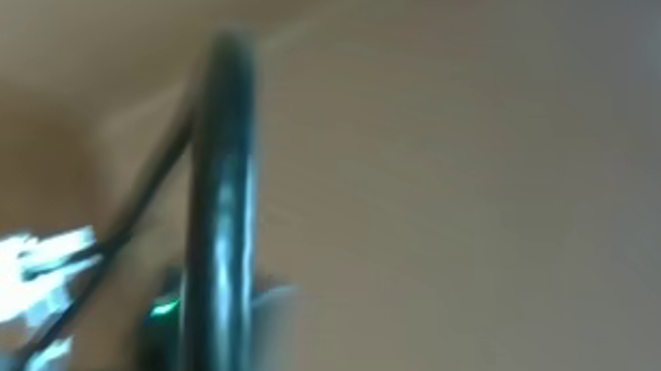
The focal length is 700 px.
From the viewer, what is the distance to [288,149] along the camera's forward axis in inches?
37.76

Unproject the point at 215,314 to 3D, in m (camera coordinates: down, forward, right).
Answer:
(0.013, 0.069, -0.012)

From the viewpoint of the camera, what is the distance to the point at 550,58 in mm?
899

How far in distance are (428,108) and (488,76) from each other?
0.078 metres

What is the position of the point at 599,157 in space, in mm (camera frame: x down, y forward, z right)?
(-28, 868, 299)

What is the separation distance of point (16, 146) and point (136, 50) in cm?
21.4

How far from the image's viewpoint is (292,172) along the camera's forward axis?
3.128 feet

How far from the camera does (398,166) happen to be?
91.9 cm

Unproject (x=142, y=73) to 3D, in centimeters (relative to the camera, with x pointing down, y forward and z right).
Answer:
(-15.4, 95.0, -25.9)

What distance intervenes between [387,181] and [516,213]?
157mm

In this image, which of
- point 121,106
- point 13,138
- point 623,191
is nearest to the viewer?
point 623,191

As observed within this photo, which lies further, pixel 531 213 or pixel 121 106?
pixel 121 106

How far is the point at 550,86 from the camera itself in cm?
89.3

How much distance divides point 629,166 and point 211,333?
0.861m

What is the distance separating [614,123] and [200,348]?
0.871 meters

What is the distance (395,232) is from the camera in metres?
0.906

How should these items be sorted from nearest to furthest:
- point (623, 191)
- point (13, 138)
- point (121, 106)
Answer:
point (623, 191) < point (13, 138) < point (121, 106)

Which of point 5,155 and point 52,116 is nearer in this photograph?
point 5,155

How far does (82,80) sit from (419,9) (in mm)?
445

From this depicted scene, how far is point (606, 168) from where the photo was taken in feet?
2.834

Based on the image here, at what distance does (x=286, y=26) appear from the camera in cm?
98.0

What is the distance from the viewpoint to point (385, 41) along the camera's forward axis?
94.9 cm

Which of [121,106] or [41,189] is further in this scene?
[121,106]
